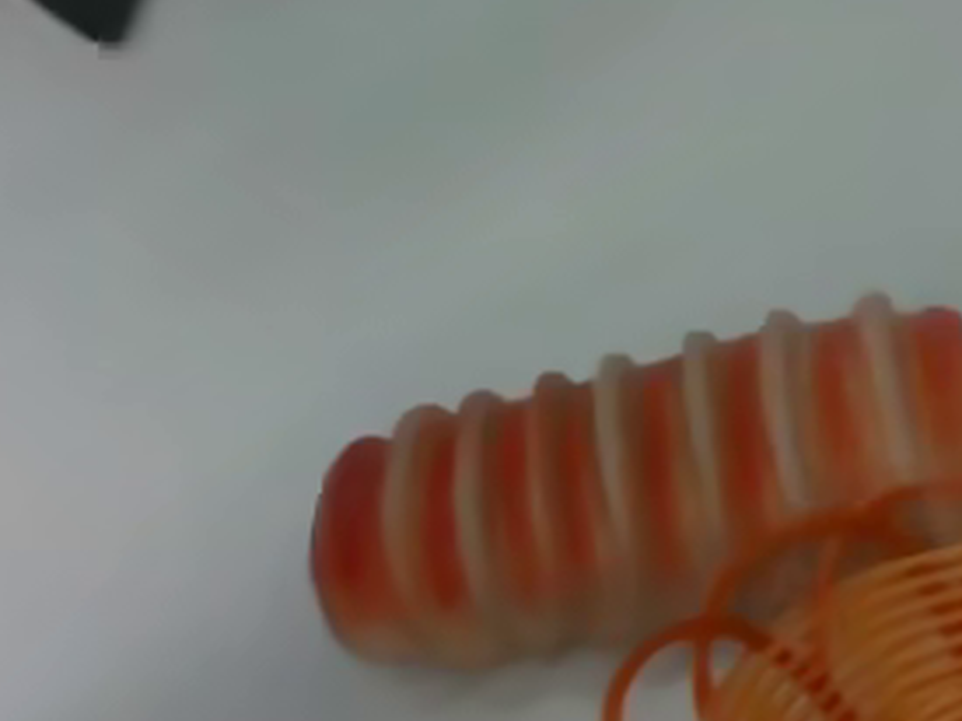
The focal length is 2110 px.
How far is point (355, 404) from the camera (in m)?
0.53
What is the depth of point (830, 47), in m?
0.58
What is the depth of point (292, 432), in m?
0.53
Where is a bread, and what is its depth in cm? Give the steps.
Location: (652, 474)
Edge pixels: (624, 357), (691, 611)
Apparent size = √((691 - 624)² + (611 - 357)²) = 263 px
Real size ≈ 5.6 cm
Depth = focal length × real size / apparent size = 2110 × 5.6 / 263 = 44.9 cm
